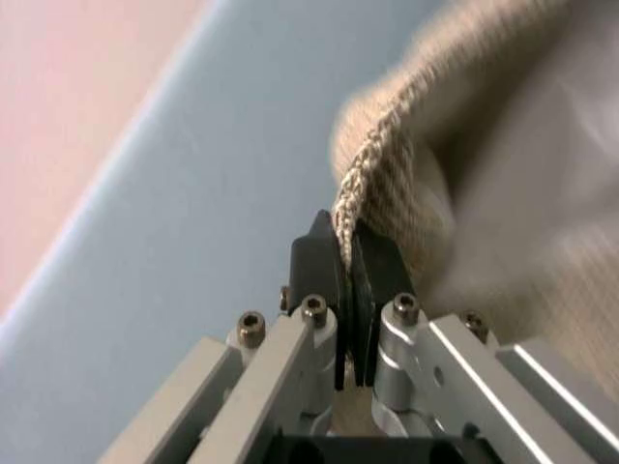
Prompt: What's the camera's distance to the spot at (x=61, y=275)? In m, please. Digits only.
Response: 0.424

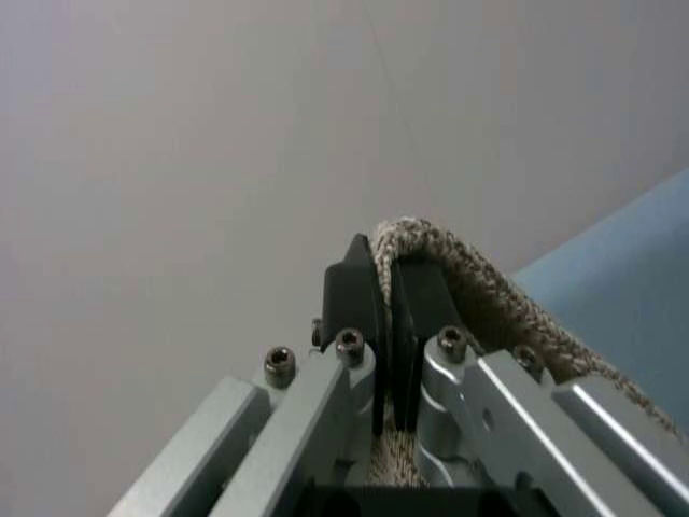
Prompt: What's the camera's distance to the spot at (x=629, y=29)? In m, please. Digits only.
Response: 0.621

